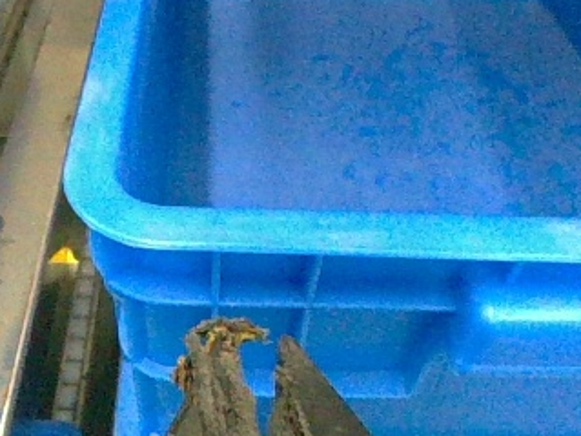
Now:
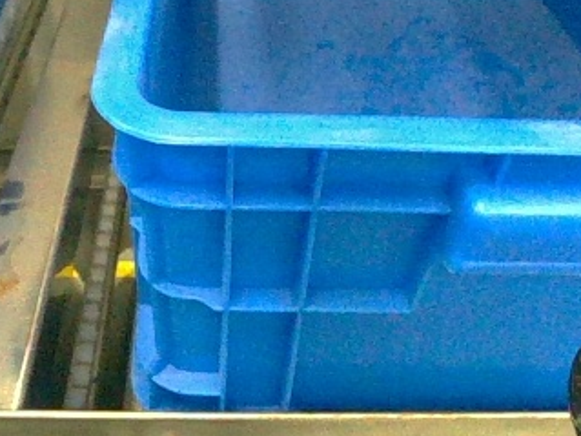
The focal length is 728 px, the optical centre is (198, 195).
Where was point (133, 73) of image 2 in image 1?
[110, 154]
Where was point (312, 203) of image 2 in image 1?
[306, 300]
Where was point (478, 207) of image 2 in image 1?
[486, 311]
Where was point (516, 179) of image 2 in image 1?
[528, 280]
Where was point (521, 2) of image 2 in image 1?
[526, 8]
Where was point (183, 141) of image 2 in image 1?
[163, 245]
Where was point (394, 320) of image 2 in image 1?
[391, 403]
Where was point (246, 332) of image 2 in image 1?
hidden
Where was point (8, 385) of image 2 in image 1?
out of view
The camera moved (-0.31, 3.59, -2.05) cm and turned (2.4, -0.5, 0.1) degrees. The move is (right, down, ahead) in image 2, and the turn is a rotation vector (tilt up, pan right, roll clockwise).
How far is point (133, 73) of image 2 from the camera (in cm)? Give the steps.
In image 1: (110, 154)
Lens distortion: small
Corrected for the turn = (110, 154) rotated by (-2.4, 0.5, -0.1) degrees = (117, 185)
Disparity in y = 185 - 73 = 112 px
Pixels from centre = 185 - 195 = -10 px
Depth = (focal length * move down - pixels from centre * move ahead) / disparity = (728 * 3.59 - (-10) * (-2.05)) / 112 = (2613.52 - 20.5) / 112 = 2593.02 / 112 = 23.2 cm
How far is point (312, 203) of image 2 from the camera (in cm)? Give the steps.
In image 1: (306, 300)
Lens distortion: small
Corrected for the turn = (306, 300) rotated by (-2.4, 0.5, -0.1) degrees = (313, 331)
Disparity in y = 331 - 203 = 128 px
Pixels from centre = 331 - 195 = 136 px
Depth = (focal length * move down - pixels from centre * move ahead) / disparity = (728 * 3.59 - 136 * (-2.05)) / 128 = (2613.52 - (-278.8)) / 128 = 2892.32 / 128 = 22.6 cm
